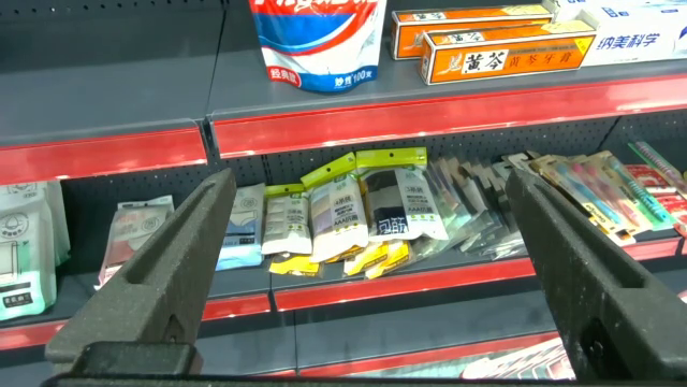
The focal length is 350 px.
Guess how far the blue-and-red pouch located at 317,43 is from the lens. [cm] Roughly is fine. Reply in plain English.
Depth: 34 centimetres.
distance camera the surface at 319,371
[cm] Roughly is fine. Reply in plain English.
About 91 centimetres from the camera.
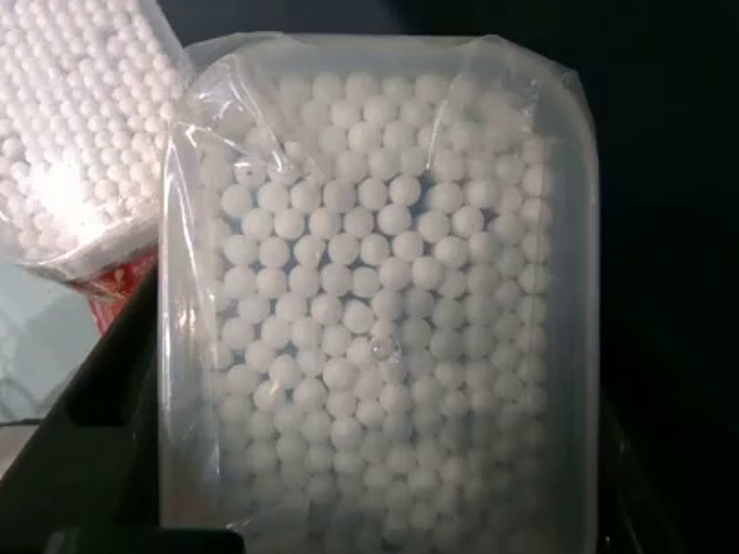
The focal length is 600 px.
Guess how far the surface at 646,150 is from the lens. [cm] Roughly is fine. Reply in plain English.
Depth: 23 centimetres.
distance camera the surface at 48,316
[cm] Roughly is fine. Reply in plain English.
About 100 centimetres from the camera.
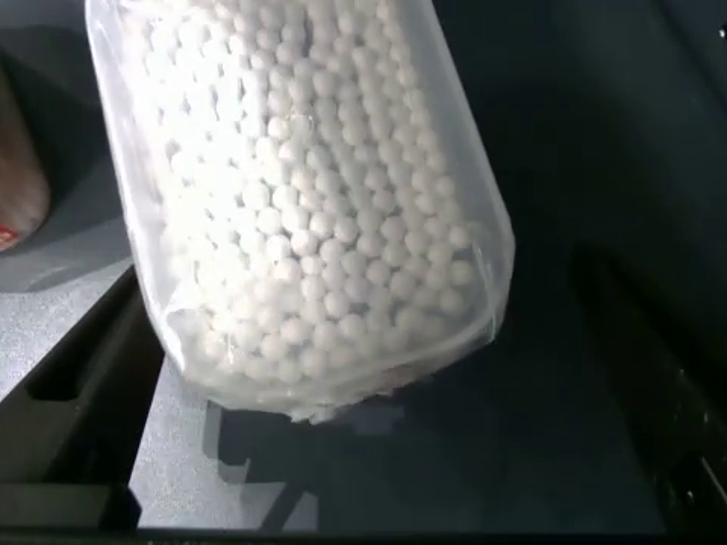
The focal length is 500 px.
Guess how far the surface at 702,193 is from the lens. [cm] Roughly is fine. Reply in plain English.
Depth: 18 centimetres.
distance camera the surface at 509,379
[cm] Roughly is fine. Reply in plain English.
About 16 centimetres from the camera.
